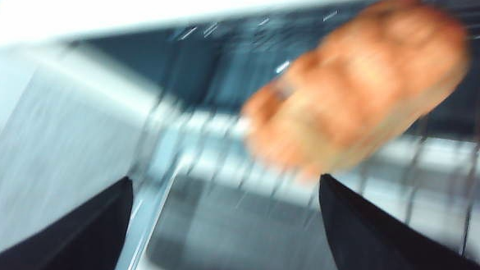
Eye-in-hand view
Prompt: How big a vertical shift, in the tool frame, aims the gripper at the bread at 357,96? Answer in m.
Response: Up by 0.017 meters.

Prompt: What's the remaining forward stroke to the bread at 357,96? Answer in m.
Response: Approx. 0.040 meters.

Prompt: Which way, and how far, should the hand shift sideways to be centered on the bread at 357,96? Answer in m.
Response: Right by 0.055 meters.

